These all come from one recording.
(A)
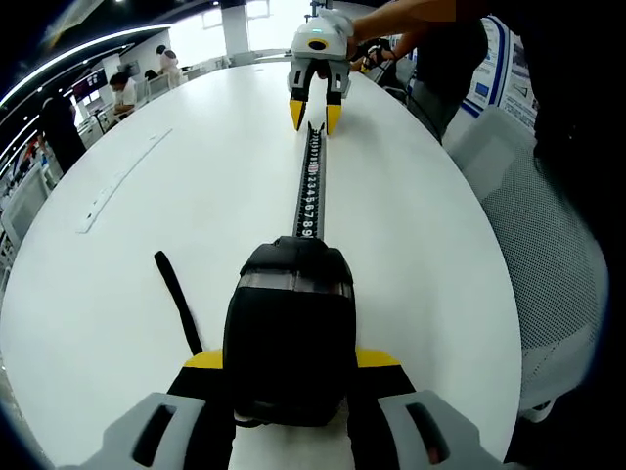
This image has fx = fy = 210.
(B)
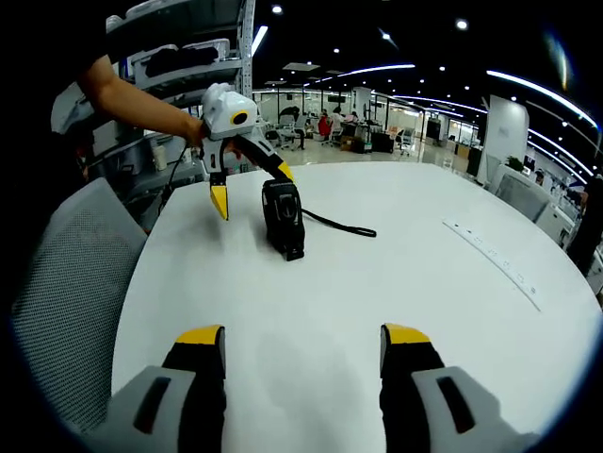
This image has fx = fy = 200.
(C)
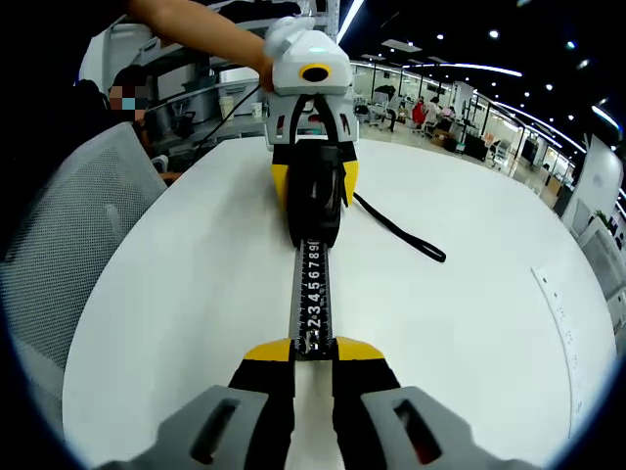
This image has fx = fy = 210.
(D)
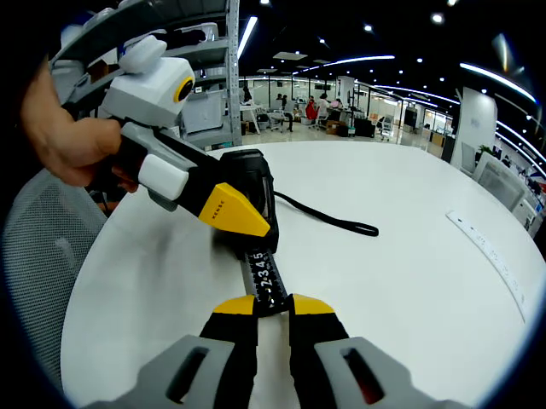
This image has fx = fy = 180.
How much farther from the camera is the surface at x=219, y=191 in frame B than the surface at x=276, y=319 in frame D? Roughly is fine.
150 millimeters

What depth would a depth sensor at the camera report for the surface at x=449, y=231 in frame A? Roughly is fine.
185 millimeters

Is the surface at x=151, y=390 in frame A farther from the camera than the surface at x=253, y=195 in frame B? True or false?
false

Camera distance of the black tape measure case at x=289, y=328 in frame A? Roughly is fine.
73 millimeters

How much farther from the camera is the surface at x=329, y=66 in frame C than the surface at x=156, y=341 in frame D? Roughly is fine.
47 millimeters

